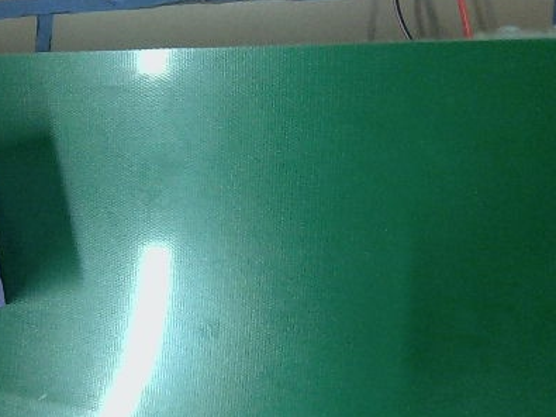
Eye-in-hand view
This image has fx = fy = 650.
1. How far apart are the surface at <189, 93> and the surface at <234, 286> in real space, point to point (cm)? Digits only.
6.6
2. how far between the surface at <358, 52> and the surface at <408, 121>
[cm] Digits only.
2.6
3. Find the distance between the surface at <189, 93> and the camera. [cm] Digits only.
21.8
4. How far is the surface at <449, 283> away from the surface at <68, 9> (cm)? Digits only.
23.2
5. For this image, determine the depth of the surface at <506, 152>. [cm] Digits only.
18.5
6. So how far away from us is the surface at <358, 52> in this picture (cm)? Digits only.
19.8
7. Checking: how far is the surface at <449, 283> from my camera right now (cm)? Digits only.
19.1
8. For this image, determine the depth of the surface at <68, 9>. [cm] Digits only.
31.8
